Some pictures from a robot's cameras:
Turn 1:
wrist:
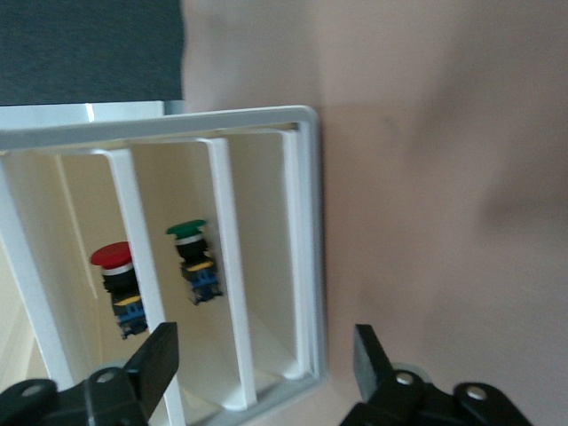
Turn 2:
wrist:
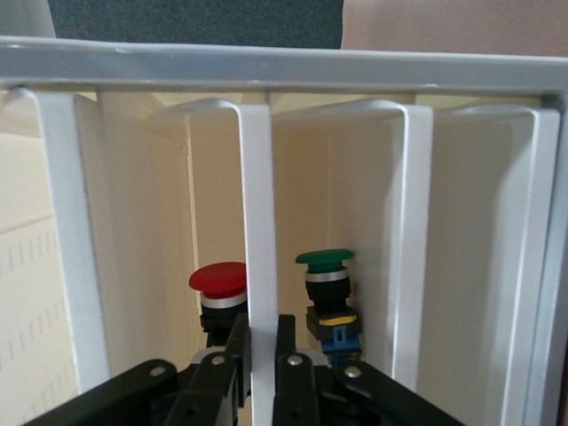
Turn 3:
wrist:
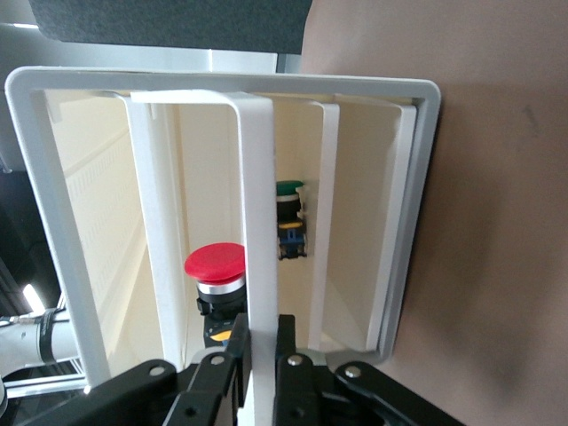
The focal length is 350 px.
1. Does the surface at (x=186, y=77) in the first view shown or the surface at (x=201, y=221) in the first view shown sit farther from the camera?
the surface at (x=186, y=77) in the first view shown
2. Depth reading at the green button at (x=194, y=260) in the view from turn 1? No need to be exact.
about 13 inches
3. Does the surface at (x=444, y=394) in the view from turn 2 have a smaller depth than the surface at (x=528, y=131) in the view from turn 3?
no
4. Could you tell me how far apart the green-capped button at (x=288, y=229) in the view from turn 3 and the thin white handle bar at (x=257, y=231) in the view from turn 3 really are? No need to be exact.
about 8 inches
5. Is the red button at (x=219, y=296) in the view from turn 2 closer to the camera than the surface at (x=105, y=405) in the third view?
no
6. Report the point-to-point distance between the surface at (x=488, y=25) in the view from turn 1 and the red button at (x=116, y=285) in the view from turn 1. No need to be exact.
about 12 inches
